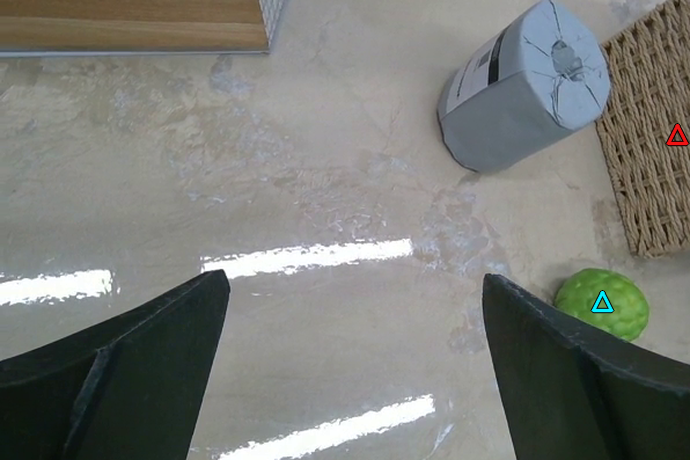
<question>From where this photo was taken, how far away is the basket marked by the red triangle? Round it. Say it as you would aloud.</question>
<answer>forty-five centimetres</answer>
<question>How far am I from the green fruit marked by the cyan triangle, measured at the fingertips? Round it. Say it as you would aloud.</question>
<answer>thirty-two centimetres</answer>
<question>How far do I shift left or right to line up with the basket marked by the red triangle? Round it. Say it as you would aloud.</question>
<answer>thirty-one centimetres to the right</answer>
